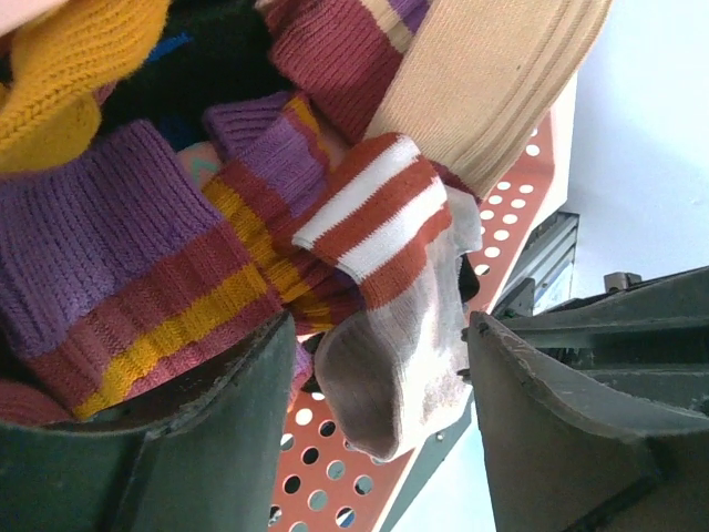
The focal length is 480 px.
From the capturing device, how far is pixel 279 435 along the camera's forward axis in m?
0.126

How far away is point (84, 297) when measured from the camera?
13.2 cm

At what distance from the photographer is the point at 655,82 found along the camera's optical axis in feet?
1.914

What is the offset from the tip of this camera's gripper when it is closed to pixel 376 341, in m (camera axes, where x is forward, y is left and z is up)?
(0.010, 0.001, -0.007)

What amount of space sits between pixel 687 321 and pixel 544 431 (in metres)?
0.113

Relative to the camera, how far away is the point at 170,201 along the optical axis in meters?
0.144

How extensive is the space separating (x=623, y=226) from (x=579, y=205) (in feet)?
0.225

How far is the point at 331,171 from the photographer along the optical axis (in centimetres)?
17.8

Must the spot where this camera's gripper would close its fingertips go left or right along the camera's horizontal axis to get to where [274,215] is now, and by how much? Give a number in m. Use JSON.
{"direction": "left", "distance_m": 0.035}

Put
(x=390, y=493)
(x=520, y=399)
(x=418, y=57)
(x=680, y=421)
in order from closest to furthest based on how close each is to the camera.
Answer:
(x=680, y=421), (x=520, y=399), (x=418, y=57), (x=390, y=493)

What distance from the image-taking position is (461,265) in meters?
0.262

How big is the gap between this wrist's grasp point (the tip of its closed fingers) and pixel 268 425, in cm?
5.0

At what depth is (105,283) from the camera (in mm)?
138

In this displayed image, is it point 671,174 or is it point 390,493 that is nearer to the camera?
point 390,493

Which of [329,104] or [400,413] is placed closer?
[400,413]

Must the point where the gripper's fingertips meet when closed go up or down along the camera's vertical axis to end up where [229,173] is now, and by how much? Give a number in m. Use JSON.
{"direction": "up", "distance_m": 0.049}

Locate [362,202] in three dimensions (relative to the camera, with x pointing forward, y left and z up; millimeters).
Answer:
(159, -3, 21)

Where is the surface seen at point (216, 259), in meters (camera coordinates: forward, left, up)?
(0.145, 0.041, 0.002)

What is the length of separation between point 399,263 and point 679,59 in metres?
0.617

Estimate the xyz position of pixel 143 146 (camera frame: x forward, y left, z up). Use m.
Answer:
(0.146, 0.063, 0.036)

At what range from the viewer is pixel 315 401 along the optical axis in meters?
0.243

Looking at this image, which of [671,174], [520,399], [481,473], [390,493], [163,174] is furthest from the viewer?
[671,174]

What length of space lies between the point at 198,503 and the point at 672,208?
0.729 m

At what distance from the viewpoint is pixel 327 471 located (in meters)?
0.219

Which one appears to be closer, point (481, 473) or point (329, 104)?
point (329, 104)

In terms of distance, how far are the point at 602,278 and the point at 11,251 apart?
30.46 inches
